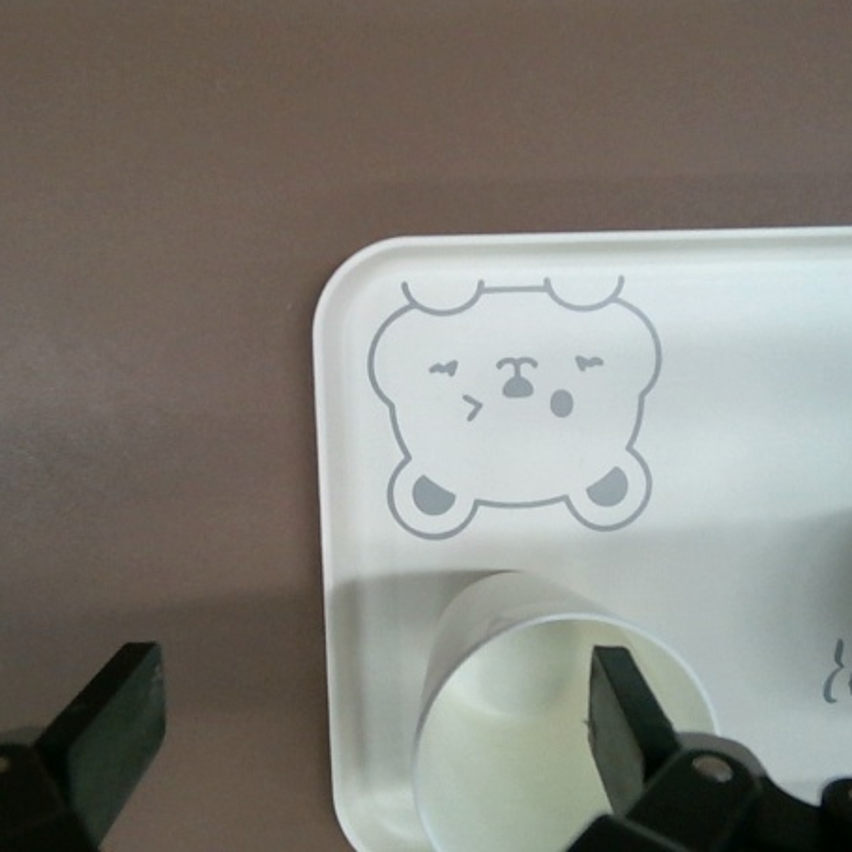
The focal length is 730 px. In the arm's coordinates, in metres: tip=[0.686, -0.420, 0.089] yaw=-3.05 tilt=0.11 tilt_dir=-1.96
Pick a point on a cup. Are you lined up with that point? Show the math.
Cup: at (521, 703)
Going straight down, the gripper lands at: (380, 589)
Offset right in the image ≈ 0.049 m
Offset up in the image ≈ -0.043 m
Image right, in the arm's axes = (cos(yaw), sin(yaw)) = (cos(-3.05), sin(-3.05)) = (-0.996, -0.091)
Image up, in the arm's axes = (-sin(yaw), cos(yaw)) = (0.091, -0.996)
Move = offset right × image right + offset up × image up = 0.049 × (-0.996, -0.091) + (-0.043) × (0.091, -0.996) = (-0.053, 0.038) m
Target = tip + move = (0.686, -0.420) + (-0.053, 0.038) = (0.633, -0.382) m
Length of the move = √((-0.053)² + 0.038²) = 0.065 m
Lined up (within 0.02 m)? 0.065 ≥ 0.02, so no
